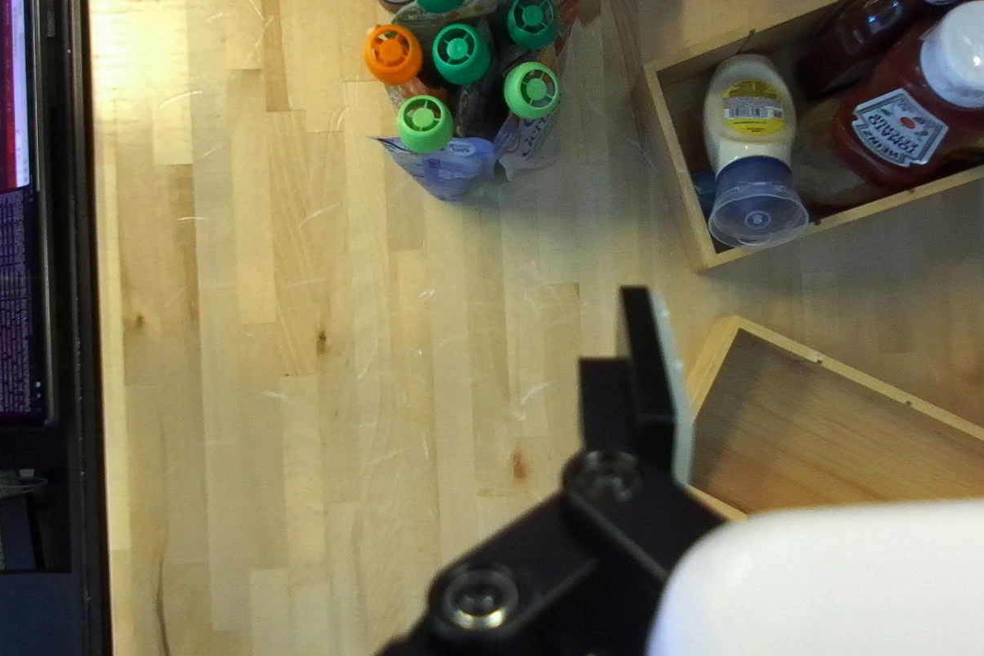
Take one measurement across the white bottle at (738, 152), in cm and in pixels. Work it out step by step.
Real size ≈ 5.3 cm
Opposite edges: (708, 156), (791, 146)
Size in the image = √((791 - 708)² + (156 - 146)²) = 84 px
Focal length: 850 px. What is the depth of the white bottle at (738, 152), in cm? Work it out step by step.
Depth = focal length · real size / size in the image = 850 · 5.3 / 84 = 53.6 cm
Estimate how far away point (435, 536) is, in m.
0.631
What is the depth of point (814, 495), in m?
0.631
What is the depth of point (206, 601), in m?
0.625
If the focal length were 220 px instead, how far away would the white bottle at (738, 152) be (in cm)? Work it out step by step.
Depth = focal length · real size / size in the image = 220 · 5.3 / 84 = 13.9 cm
